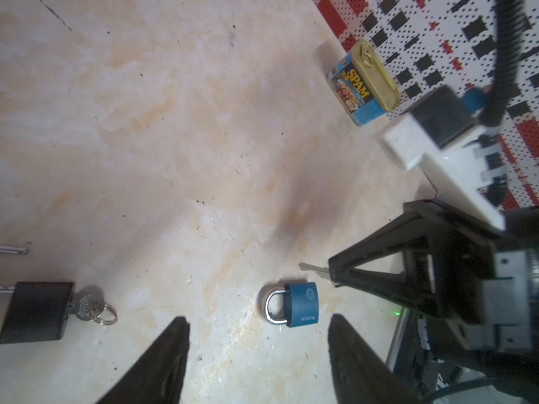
If the two objects switched spots, which would shift right in the camera's view, the small blue padlock seen at (299, 293) or the dark padlock seen at (39, 303)?
the dark padlock
Which of the dark padlock seen at (39, 303) or the small blue padlock seen at (299, 293) would come nearer the other if slid rightward in the camera's view?
the dark padlock
If a photographer sorted just the small blue padlock seen at (299, 293) and the dark padlock seen at (39, 303) into near and far layers, would the small blue padlock seen at (299, 293) go in the foreground or the background?
the background
